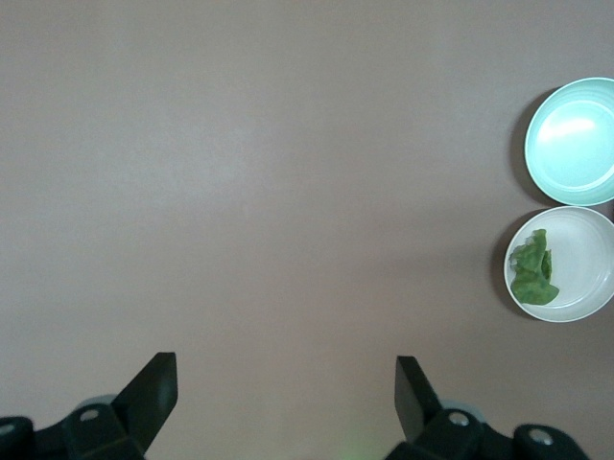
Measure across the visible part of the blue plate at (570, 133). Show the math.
True size ≈ 18.8 cm
Edges: (569, 83), (569, 204)
Size in the image = 204 − 83 = 121 px
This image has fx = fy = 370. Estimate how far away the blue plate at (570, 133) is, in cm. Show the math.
Depth = focal length × true size / size in the image = 370 × 18.8 / 121 = 57.5 cm
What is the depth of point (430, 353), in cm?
66.2
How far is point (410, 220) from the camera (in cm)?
62.9
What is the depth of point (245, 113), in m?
0.61
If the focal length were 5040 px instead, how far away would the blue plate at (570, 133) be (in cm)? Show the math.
Depth = focal length × true size / size in the image = 5040 × 18.8 / 121 = 783.1 cm
